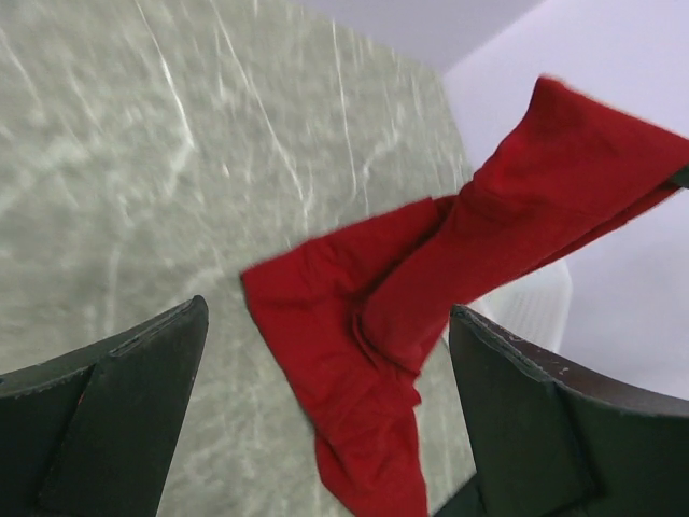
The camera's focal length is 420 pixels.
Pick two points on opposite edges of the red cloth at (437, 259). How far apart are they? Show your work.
Actual size ~ 33.8 cm
Opposite edges: (313, 422), (568, 88)
Apparent size = sqrt((568 - 313)**2 + (422 - 88)**2) = 420 px
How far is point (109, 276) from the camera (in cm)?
31.9
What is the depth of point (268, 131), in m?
0.490
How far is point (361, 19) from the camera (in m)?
0.702
